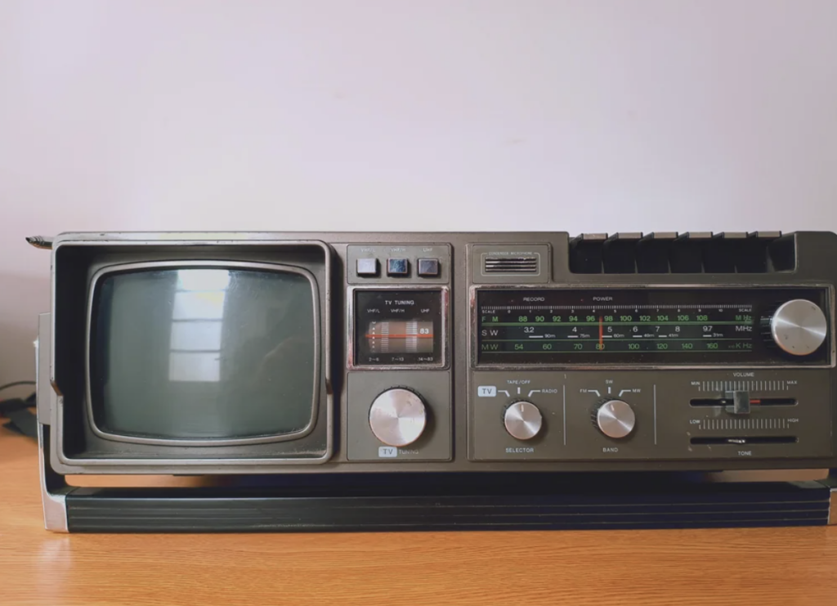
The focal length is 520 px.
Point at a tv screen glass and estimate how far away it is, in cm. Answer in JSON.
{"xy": [203, 353], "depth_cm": 24.1}
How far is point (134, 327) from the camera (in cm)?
24.4
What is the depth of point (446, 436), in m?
0.24
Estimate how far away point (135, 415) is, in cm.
24.4
